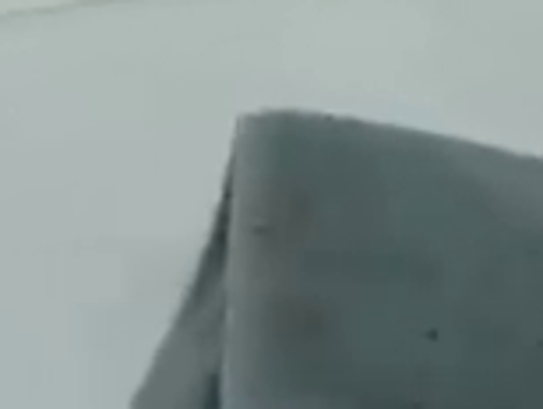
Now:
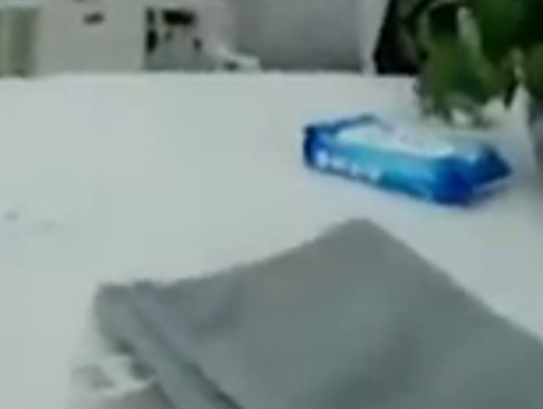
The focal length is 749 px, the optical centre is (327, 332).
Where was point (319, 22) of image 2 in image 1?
out of view
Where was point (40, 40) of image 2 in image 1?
out of view
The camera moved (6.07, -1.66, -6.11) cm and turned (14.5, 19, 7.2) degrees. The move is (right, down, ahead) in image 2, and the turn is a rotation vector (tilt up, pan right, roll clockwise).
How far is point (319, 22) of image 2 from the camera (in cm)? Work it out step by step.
Match in image 1: out of view, so can't triangulate
Depth ≈ 227.4 cm
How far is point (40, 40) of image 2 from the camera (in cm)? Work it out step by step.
Match in image 1: out of view, so can't triangulate
Depth ≈ 244.8 cm
